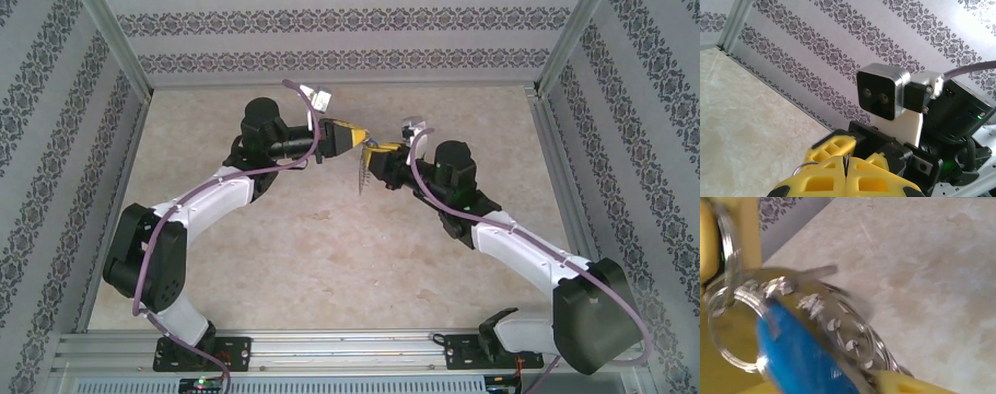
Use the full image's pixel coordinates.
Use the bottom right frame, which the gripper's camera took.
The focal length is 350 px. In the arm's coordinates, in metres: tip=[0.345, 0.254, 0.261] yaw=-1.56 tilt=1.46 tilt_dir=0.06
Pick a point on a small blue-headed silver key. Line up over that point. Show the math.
Small blue-headed silver key: at (813, 381)
Where the gripper would land: (846, 387)
Offset right in the picture: about 0.004 m
Offset up in the picture: about -0.015 m
Picture right, in the arm's axes = (cos(yaw), sin(yaw)) = (cos(-1.56), sin(-1.56)) = (0.011, -1.000)
Picture up, in the arm's axes = (-sin(yaw), cos(yaw)) = (1.000, 0.011)
Move = offset right * picture right + offset up * picture up = 0.004 * (0.011, -1.000) + (-0.015) * (1.000, 0.011) = (-0.015, -0.004) m
Goal = tip + move = (0.345, 0.254) + (-0.015, -0.004) = (0.330, 0.250) m
Distance to move = sqrt((-0.015)^2 + (-0.004)^2) = 0.016 m
Already lined up (within 0.02 m)? 0.016 < 0.02, so yes
